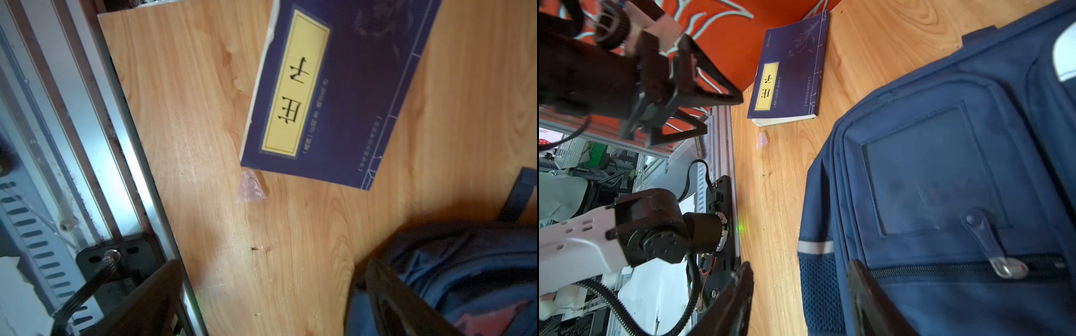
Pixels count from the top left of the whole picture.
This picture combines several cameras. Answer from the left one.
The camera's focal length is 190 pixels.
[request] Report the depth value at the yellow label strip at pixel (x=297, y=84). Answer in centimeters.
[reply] about 14.4 cm
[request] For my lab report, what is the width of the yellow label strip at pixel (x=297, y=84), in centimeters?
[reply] about 3.1 cm
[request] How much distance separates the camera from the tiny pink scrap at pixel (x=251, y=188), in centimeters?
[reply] about 18.5 cm
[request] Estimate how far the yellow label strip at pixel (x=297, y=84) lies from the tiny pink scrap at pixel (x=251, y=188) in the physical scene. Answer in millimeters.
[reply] about 98 mm
